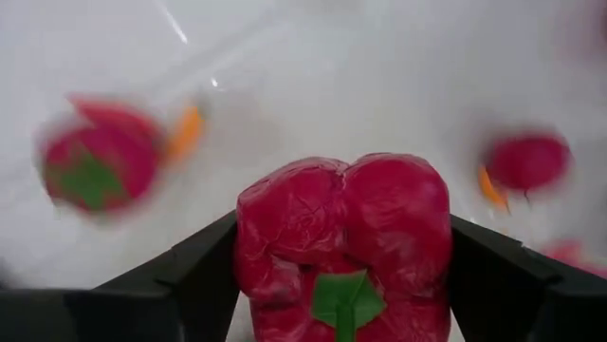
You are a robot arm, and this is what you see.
[request] From where this photo was taken, how far away is the lumpy magenta-red pepper seen at (343, 237)? [cm] Tell me briefly.
[reply] I'd say 7.6 cm.
